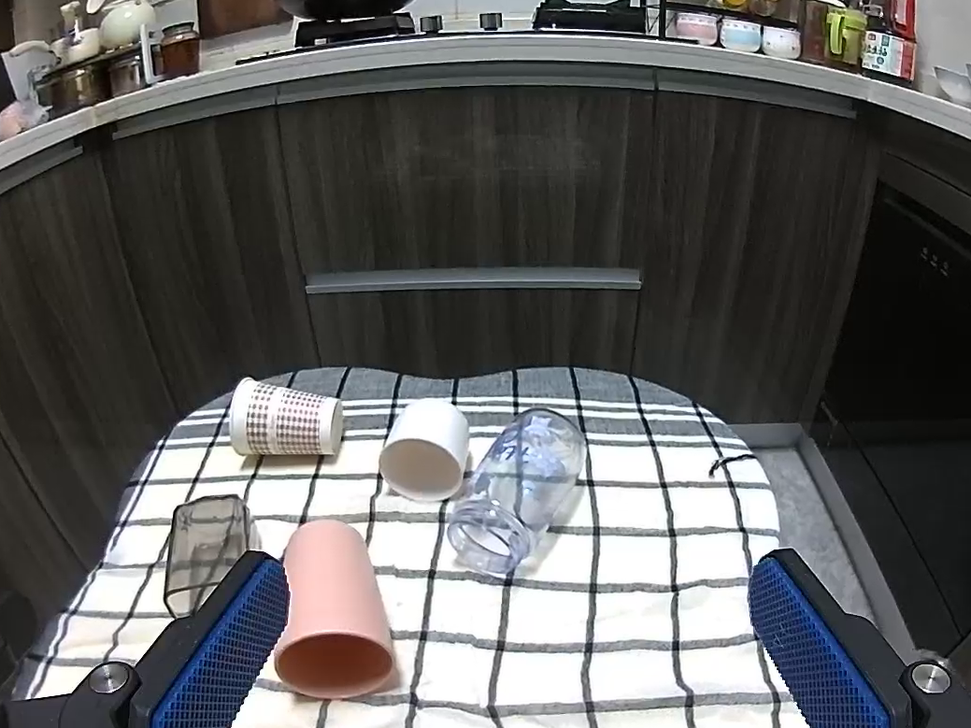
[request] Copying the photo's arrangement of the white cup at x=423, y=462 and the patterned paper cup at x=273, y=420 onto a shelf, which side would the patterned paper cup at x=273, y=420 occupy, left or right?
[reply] Left.
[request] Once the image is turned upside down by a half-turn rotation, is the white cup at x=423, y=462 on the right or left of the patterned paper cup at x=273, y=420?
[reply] Left.
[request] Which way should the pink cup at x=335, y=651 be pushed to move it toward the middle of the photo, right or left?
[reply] Right.
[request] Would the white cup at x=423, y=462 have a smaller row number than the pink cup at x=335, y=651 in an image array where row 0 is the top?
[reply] Yes.
